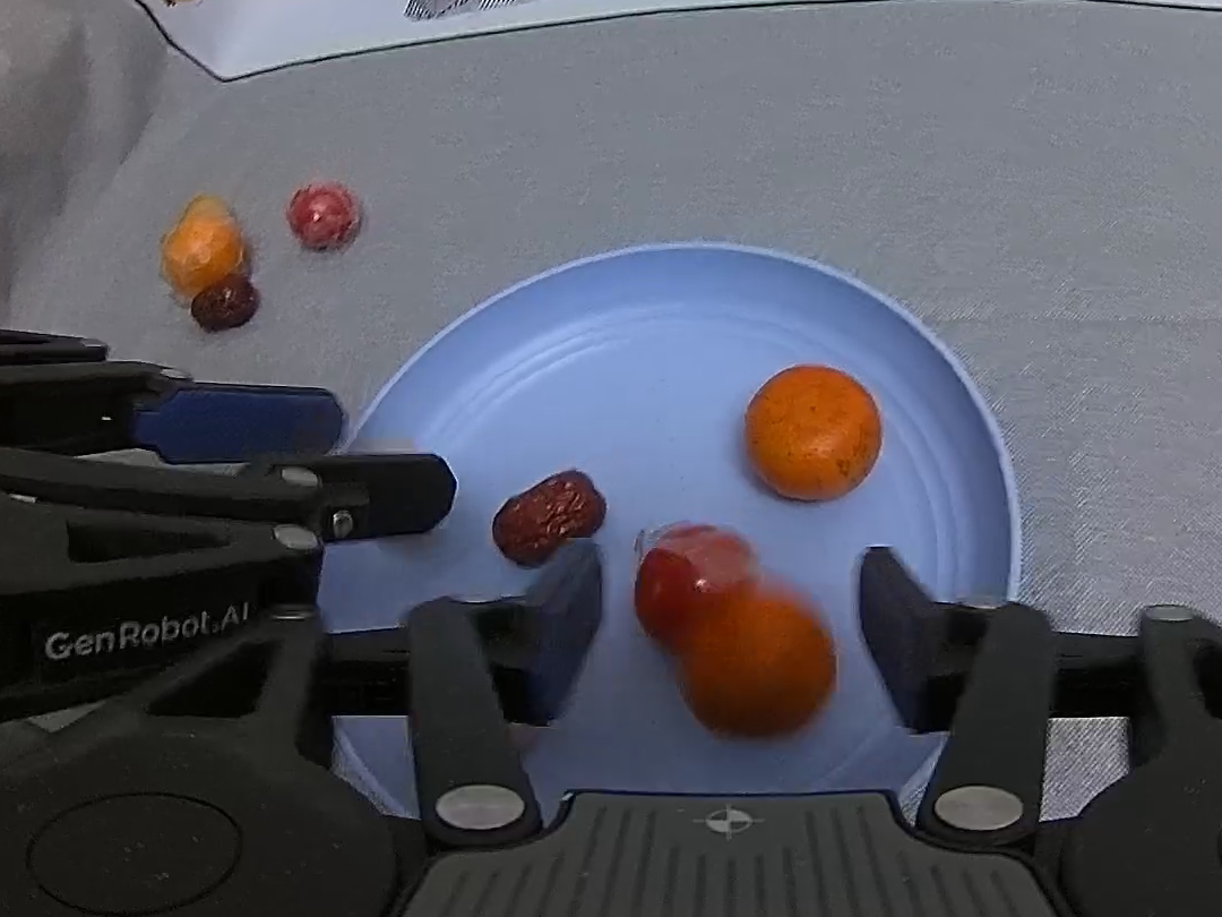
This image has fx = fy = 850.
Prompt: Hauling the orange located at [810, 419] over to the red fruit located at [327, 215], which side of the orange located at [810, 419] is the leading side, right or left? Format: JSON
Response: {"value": "left"}

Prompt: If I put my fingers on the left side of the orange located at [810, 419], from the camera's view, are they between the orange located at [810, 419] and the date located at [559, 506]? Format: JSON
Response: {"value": "yes"}

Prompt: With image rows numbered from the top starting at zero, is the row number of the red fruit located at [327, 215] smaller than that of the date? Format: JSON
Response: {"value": "yes"}

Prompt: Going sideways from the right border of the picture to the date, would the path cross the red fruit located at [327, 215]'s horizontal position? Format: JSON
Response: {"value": "no"}

